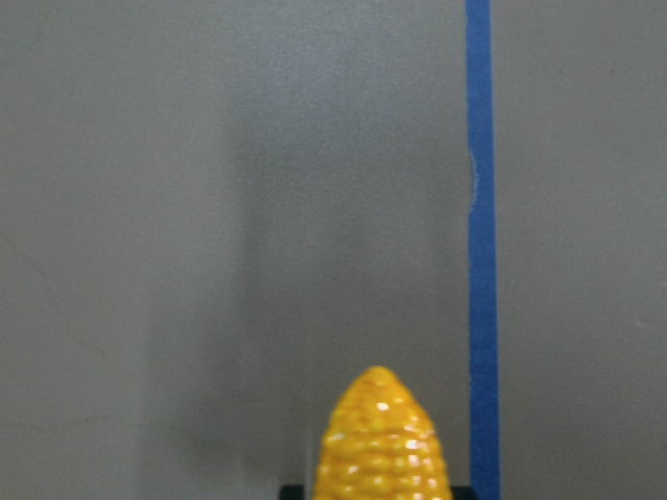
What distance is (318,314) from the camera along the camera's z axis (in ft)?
0.571

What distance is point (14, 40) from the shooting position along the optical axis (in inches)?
7.38

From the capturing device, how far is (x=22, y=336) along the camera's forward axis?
0.169m

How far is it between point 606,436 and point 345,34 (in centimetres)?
18.0

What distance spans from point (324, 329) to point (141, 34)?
0.136 metres

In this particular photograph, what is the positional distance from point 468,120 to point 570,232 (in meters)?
0.058

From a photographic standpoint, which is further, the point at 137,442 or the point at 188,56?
the point at 188,56

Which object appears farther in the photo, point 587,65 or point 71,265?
point 587,65

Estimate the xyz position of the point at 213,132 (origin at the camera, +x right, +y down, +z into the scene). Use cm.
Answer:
(-4.6, -4.4, 18.4)

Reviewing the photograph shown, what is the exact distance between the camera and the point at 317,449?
166 mm

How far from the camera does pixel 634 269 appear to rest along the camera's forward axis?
181mm

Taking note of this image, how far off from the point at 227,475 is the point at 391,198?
114 millimetres

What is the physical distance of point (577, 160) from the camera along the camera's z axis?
0.615 feet

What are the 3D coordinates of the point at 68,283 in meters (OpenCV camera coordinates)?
(-0.095, 0.013, 0.173)

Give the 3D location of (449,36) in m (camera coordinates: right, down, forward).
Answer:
(0.047, -0.086, 0.195)

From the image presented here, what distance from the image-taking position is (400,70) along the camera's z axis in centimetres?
19.1

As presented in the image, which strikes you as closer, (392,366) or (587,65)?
(392,366)

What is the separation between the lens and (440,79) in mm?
191

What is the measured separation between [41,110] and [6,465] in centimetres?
12.8

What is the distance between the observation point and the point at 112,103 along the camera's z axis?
185mm

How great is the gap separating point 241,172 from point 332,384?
85 mm
